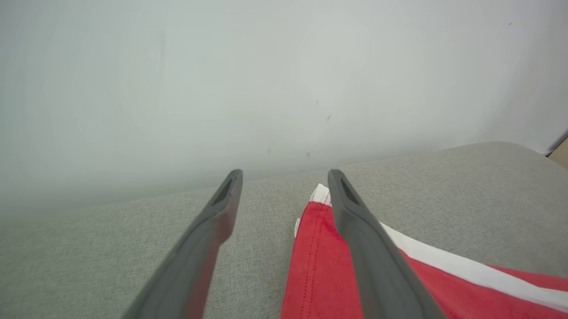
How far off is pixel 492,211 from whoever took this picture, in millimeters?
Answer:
257 millimeters
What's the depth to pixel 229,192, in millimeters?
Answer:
89 millimeters
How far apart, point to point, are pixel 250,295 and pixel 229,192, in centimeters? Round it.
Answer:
13 centimeters
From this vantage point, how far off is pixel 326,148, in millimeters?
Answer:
465 millimeters
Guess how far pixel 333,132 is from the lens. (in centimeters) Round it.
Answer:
44 centimeters
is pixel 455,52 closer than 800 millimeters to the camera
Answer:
Yep
